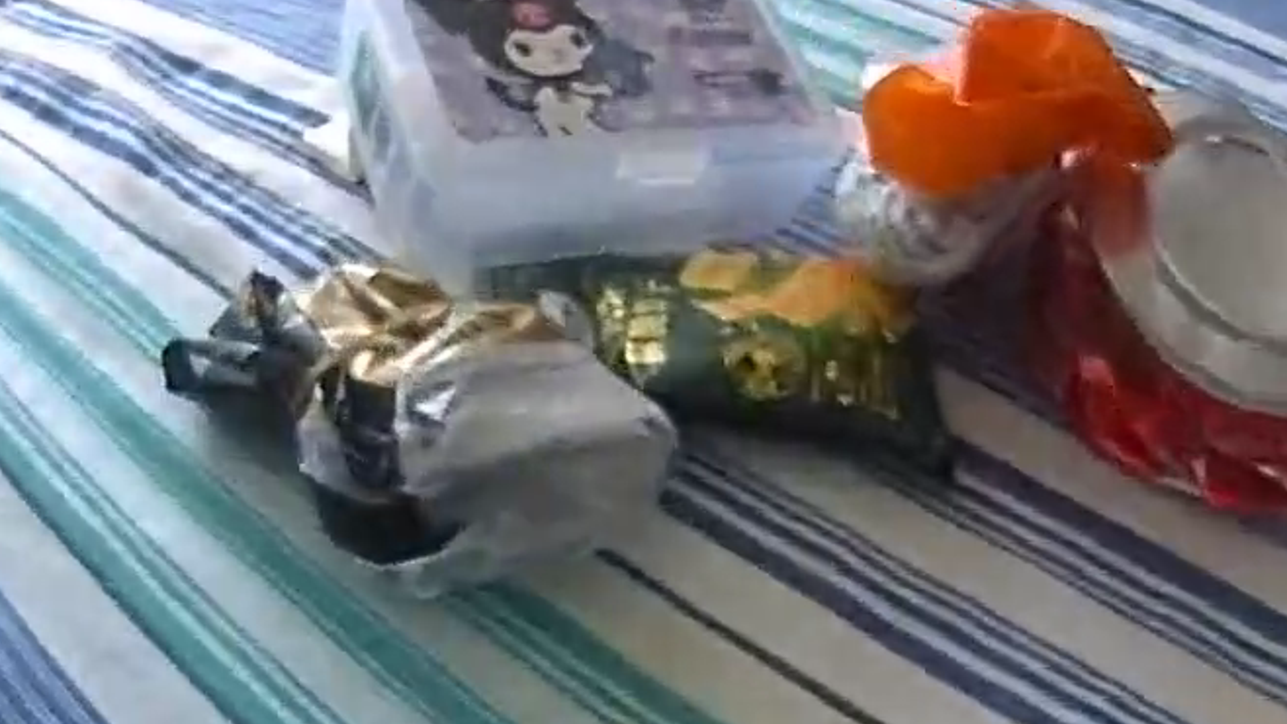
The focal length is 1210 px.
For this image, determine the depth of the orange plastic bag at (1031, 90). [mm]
160mm
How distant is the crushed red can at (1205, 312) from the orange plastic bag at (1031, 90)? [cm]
4.5cm
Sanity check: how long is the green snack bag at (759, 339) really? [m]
0.063m
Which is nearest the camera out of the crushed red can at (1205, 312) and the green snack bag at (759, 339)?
the crushed red can
